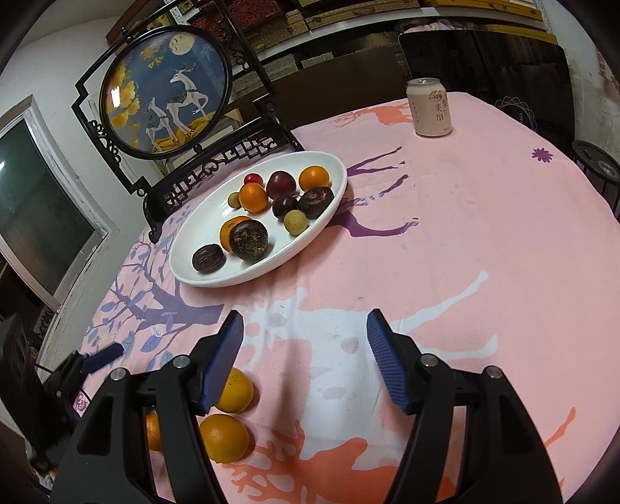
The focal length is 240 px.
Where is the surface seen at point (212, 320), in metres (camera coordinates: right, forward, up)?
(-0.098, 0.225, -0.069)

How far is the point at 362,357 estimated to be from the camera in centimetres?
14.6

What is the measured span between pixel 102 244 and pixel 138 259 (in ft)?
3.14

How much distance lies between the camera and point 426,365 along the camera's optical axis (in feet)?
0.23

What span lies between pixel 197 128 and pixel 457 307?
52.4cm

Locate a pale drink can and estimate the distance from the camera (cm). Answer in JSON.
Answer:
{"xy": [429, 107], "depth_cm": 26.4}

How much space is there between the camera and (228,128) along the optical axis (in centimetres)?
108.7

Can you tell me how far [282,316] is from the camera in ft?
0.64

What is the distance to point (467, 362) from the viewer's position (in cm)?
11.1

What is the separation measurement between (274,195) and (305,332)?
185mm

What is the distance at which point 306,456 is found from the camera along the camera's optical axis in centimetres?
11.0

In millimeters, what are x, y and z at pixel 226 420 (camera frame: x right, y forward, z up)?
(-53, 123, -111)

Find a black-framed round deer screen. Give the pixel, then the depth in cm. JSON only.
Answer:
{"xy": [166, 93], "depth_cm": 34.1}

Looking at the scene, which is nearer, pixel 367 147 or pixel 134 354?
pixel 134 354

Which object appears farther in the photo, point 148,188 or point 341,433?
point 148,188

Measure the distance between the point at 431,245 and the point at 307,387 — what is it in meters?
0.15

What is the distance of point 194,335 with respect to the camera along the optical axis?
221mm

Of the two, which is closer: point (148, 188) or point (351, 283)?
point (351, 283)

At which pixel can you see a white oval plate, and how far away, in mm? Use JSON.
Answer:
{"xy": [186, 268], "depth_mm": 272}

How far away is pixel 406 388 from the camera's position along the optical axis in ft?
0.22
